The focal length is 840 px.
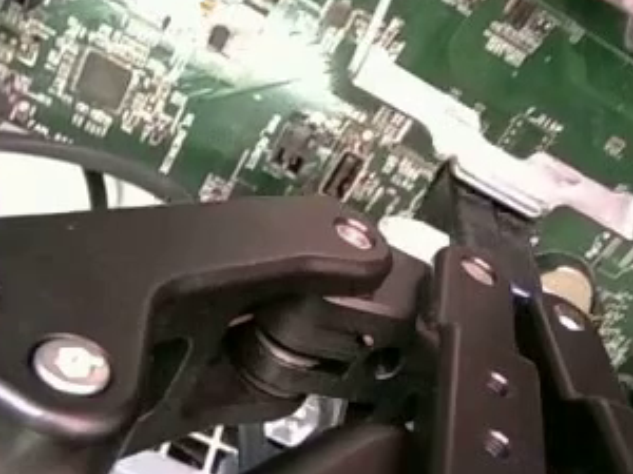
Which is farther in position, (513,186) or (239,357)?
(513,186)

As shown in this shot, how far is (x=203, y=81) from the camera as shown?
200 millimetres

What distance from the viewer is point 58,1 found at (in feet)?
0.64

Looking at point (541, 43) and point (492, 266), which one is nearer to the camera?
point (492, 266)

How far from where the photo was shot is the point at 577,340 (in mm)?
119

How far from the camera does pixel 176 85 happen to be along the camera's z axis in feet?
0.66

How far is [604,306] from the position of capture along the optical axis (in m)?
0.22

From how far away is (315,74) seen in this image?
0.20 metres

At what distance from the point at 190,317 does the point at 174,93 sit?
11.8 centimetres

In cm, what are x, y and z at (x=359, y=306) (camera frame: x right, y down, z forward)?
(0.6, 0.9, 11.0)

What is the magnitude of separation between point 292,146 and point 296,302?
0.337 feet

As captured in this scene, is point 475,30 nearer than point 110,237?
No

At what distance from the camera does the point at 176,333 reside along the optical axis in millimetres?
94

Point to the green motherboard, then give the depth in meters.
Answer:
(136, 9), 0.194 meters

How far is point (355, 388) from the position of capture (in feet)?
0.37

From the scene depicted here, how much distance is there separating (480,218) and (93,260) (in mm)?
77

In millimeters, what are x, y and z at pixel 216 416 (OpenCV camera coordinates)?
(-12, 22, 105)

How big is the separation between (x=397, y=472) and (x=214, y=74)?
13.6 centimetres
